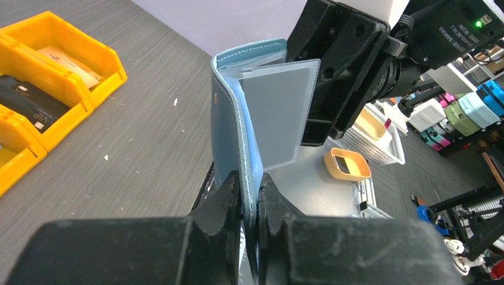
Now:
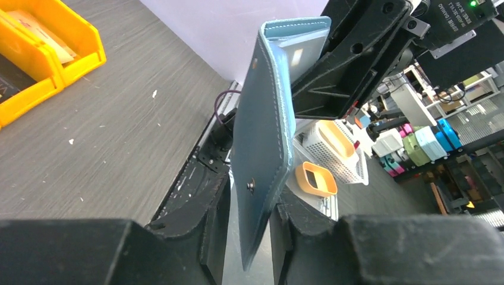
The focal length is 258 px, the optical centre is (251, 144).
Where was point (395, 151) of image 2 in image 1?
[437, 123]
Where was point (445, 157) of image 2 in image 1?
[498, 122]
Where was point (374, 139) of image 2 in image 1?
[408, 115]
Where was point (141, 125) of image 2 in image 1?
[167, 134]
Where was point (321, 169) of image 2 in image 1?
[352, 153]
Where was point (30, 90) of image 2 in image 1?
[66, 116]
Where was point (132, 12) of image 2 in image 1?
[146, 27]
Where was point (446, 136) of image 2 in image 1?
[497, 99]
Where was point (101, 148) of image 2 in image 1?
[133, 160]
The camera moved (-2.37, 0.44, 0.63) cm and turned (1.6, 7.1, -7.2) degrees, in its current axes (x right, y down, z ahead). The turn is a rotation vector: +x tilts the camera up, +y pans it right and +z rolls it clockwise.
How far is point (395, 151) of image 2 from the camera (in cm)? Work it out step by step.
Same point in image 1: (437, 123)
Lens distortion: small
With the camera's turn undone = (437, 123) rotated by (-1.6, -7.1, 7.2) degrees = (393, 151)
Parallax in x = 393 - 395 = -2 px, too small to triangulate
Depth: about 452.5 cm
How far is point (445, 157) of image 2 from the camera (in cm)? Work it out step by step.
Same point in image 1: (498, 122)
Lens distortion: small
With the camera's turn undone = (498, 122) rotated by (-1.6, -7.1, 7.2) degrees = (443, 157)
Parallax in x = 443 - 445 = -2 px, too small to triangulate
Depth: about 432.0 cm
